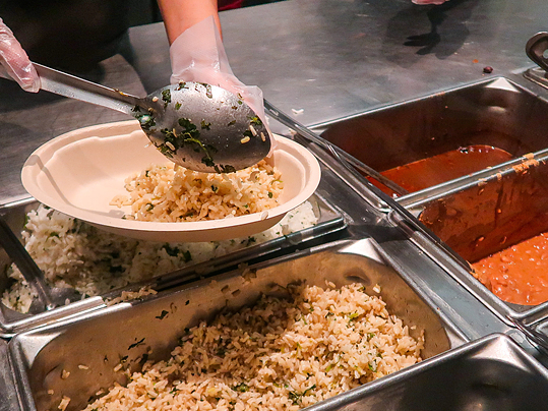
Lengthwise, the white paper bowl comes in at around 23.3 cm.
The white paper bowl appears at a camera distance of 62.3 cm.
